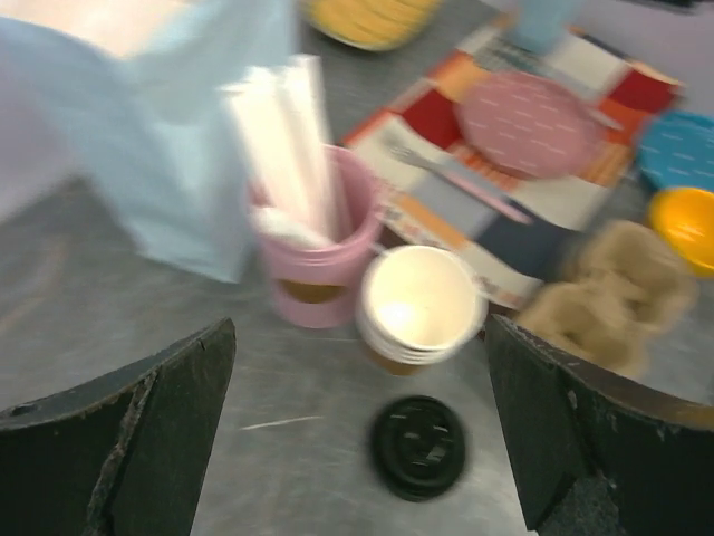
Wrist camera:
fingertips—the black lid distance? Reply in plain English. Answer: Measured from the fingertips, the black lid is 27.9 cm away.
